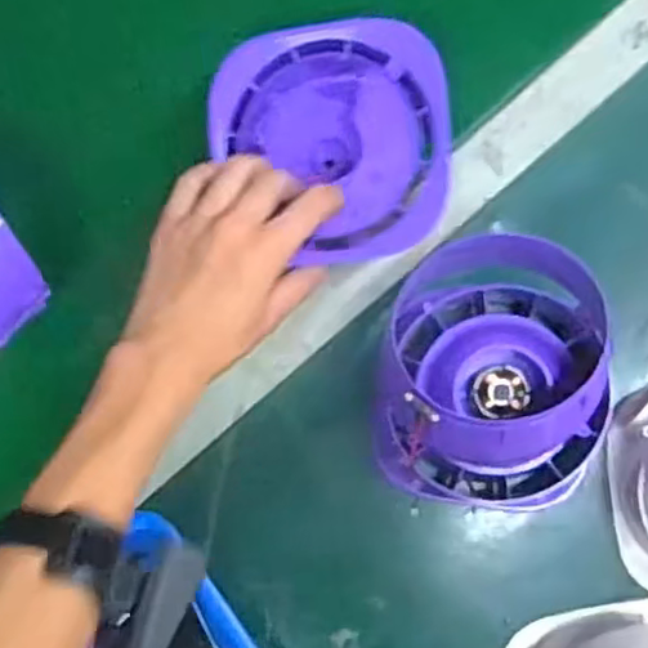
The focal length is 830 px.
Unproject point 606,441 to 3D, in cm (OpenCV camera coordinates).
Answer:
(17.5, 7.6, 54.0)

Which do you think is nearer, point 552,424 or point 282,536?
point 552,424

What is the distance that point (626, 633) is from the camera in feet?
1.574

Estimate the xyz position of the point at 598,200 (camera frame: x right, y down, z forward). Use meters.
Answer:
(0.170, -0.073, 0.572)

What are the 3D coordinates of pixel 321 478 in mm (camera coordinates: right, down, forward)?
(-2, 106, 561)

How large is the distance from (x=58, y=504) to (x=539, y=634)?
325mm

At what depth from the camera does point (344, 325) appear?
57.0cm

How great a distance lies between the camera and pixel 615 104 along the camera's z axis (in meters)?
0.577

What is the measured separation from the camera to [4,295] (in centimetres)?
51.2

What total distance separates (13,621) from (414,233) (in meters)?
0.327

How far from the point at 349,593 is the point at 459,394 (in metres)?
0.159

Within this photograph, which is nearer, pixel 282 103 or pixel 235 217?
pixel 235 217

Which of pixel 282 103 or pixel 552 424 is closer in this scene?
pixel 552 424

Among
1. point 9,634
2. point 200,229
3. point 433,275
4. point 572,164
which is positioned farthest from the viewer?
point 572,164

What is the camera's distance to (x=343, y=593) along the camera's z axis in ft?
1.787

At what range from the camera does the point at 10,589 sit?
332mm

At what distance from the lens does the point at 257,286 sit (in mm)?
461

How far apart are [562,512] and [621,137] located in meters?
0.239

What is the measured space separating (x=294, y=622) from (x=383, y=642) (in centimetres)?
6.0

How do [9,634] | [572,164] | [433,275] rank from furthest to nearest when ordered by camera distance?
1. [572,164]
2. [433,275]
3. [9,634]

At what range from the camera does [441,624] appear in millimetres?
539

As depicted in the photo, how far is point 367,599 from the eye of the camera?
1.785 ft

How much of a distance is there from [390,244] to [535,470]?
162 millimetres
